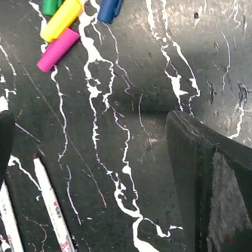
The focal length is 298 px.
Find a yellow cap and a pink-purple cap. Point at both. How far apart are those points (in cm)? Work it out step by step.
Yellow cap: pixel (62, 17), depth ≈ 22.8 cm
Pink-purple cap: pixel (58, 50), depth ≈ 23.2 cm
Offset across the image ≈ 2.5 cm
Depth offset = 23.2 - 22.8 = 0.4 cm
Straight-line distance = sqrt(offset across the image^2 + depth offset^2) = sqrt(2.5^2 + 0.4^2) = 2.5 cm
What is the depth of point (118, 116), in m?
0.237
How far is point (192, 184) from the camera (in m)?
0.106
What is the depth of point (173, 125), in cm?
13.5
